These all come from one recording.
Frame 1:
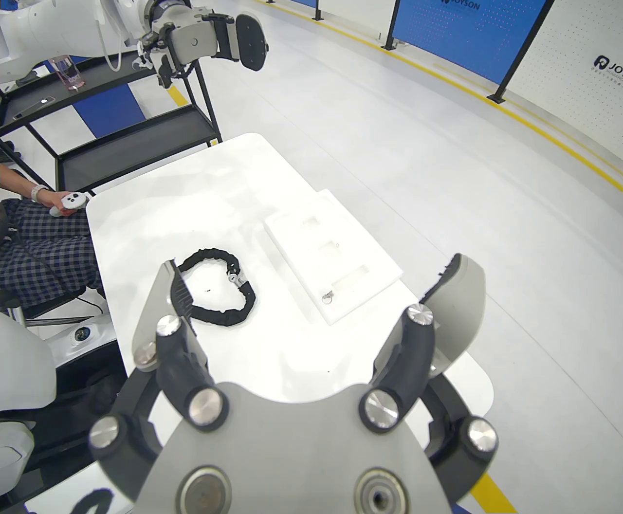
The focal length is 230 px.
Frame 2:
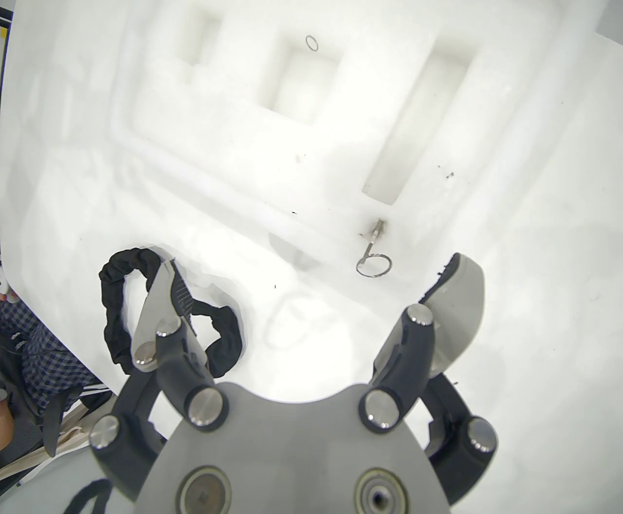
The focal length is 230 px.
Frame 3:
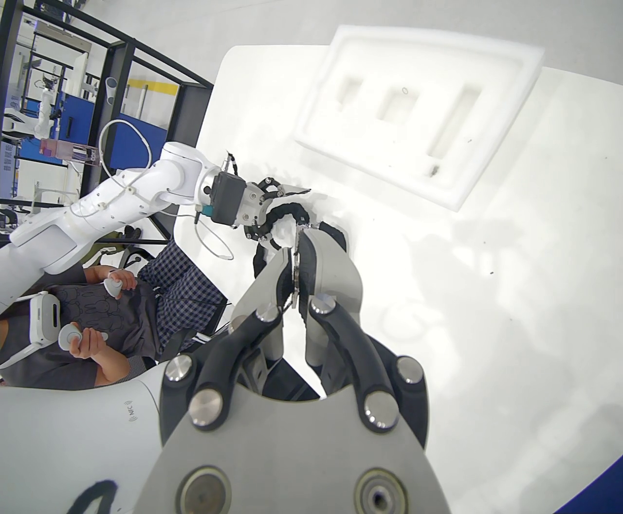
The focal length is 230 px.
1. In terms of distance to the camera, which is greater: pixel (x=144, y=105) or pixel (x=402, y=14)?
Pixel (x=144, y=105)
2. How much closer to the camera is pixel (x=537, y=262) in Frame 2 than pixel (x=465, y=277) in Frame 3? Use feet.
0.5 feet
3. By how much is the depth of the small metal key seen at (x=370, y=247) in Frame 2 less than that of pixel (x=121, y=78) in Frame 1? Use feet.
2.3 feet
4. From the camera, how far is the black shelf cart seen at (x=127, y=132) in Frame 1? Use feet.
Approximately 4.0 feet
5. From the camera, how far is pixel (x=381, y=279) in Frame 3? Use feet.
Approximately 1.2 feet
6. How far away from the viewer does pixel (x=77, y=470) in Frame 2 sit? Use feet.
Approximately 1.1 feet
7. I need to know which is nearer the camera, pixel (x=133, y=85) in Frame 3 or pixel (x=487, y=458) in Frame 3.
Pixel (x=487, y=458) in Frame 3
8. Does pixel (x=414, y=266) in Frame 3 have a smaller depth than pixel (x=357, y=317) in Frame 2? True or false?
False
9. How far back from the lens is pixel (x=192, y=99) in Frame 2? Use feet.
Approximately 0.6 feet
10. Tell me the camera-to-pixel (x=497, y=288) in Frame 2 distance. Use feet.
Approximately 0.5 feet
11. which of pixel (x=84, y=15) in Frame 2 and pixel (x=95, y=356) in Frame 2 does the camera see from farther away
Pixel (x=95, y=356) in Frame 2
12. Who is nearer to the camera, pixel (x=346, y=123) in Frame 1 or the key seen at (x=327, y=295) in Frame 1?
The key seen at (x=327, y=295) in Frame 1
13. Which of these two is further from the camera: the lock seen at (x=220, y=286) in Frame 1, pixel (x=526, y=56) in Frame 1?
Pixel (x=526, y=56) in Frame 1
